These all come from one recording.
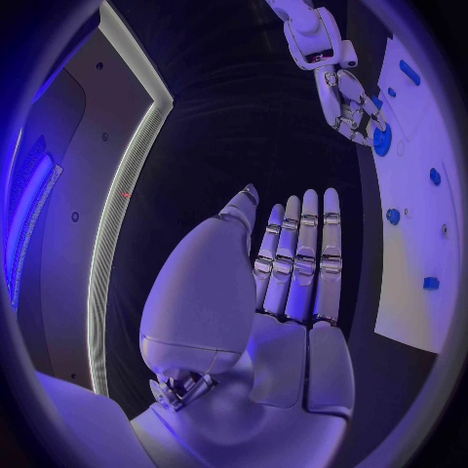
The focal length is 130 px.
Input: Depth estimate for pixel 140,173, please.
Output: ~1.158 metres
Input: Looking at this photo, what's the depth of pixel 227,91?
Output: ~1.009 metres
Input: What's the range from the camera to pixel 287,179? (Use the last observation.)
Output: ~0.659 metres
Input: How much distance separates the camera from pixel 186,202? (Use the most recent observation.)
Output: ~0.838 metres
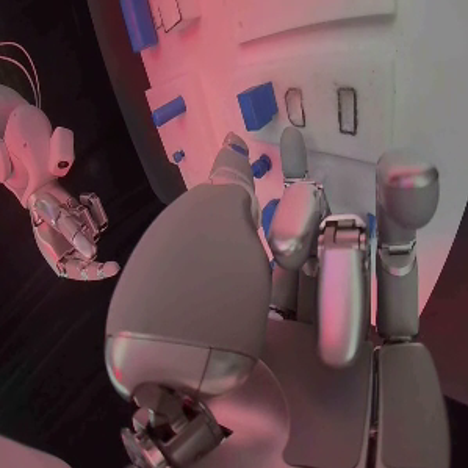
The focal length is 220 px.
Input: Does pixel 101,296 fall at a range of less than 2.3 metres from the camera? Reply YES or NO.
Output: YES
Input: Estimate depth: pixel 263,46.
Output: ~0.123 metres
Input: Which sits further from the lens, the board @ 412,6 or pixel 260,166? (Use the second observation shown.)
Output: Pixel 260,166
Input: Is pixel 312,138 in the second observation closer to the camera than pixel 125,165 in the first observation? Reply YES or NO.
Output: YES
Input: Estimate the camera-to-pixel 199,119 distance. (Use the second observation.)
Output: ~0.219 metres
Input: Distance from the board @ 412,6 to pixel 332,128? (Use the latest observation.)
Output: ~0.073 metres
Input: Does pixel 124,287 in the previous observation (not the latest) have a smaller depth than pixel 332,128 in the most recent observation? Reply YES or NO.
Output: NO
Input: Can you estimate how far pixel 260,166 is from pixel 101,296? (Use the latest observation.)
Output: ~1.080 metres
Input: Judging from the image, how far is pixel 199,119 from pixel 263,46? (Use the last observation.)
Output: ~0.112 metres
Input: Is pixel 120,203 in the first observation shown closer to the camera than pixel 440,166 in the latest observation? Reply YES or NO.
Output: NO
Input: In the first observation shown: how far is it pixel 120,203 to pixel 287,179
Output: ~1.531 metres
